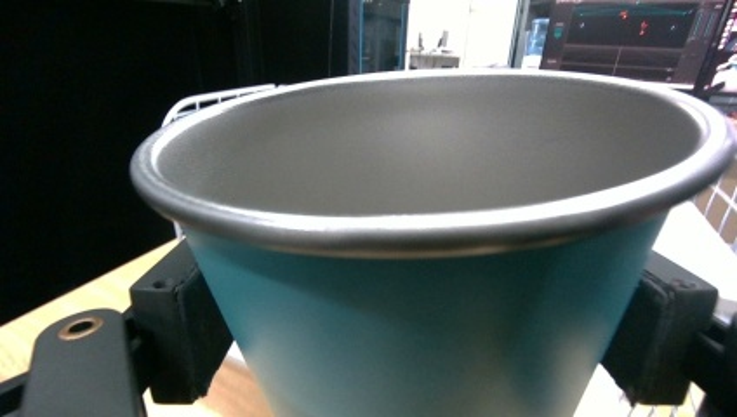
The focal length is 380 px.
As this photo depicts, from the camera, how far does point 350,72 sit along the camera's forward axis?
4.850 feet

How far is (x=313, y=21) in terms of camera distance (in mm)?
1332

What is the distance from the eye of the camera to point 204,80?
1360 mm

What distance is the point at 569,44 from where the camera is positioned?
1.721 metres

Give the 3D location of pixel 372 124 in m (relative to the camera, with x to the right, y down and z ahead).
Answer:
(0.002, -0.029, 0.129)

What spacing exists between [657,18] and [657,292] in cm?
206.6

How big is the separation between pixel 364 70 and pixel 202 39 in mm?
634

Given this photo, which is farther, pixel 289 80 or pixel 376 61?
pixel 376 61

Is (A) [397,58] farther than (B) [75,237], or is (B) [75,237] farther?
(A) [397,58]

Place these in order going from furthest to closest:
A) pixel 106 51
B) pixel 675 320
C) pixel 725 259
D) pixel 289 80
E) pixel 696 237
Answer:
pixel 289 80
pixel 106 51
pixel 696 237
pixel 725 259
pixel 675 320

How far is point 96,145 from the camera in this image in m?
1.106

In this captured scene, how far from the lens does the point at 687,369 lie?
0.071 meters

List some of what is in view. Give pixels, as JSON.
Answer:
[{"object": "cup", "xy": [435, 261]}]

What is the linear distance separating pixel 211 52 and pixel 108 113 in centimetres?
42.1

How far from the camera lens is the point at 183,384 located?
0.248 ft

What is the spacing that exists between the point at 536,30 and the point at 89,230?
4.302 meters

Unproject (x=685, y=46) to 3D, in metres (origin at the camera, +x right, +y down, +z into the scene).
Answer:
(1.325, -0.676, 1.565)

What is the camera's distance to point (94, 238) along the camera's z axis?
1171 millimetres
